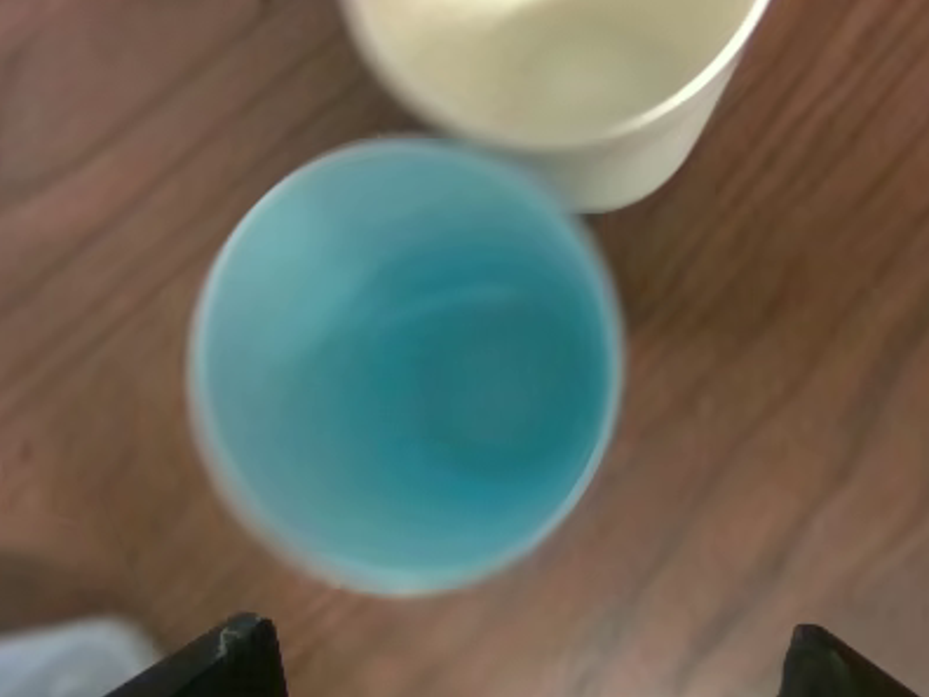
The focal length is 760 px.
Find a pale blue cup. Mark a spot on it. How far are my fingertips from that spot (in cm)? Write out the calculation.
Where the fingertips would meet: at (519, 687), depth: about 9.5 cm
Pale blue cup: at (404, 355), depth: about 20.9 cm
Forward = object depth - fingertip depth = 20.9 - 9.5 = 11.4 cm
Right of the fingertips: about -3.2 cm
Down from the fingertips: about -4.9 cm
Distance = sqrt(forward^2 + right^2 + down^2) = sqrt(11.4^2 + (-3.2)^2 + (-4.9)^2) = 12.8 cm
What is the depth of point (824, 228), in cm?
19.8
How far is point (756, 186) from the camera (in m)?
0.202
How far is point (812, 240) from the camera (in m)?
0.199
